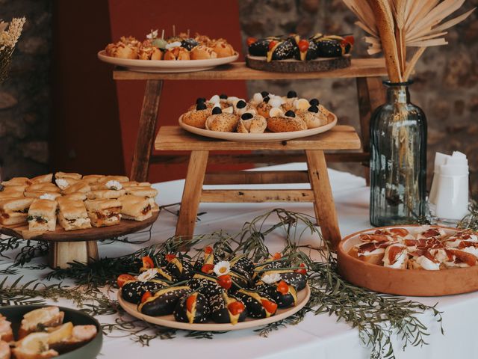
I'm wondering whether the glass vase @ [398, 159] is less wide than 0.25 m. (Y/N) Y.
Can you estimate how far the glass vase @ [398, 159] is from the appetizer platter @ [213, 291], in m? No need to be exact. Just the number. 0.7
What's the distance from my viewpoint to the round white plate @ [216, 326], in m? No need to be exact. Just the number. 1.7
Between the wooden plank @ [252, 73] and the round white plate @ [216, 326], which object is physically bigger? wooden plank
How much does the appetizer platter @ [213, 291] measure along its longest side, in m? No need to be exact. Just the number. 0.3
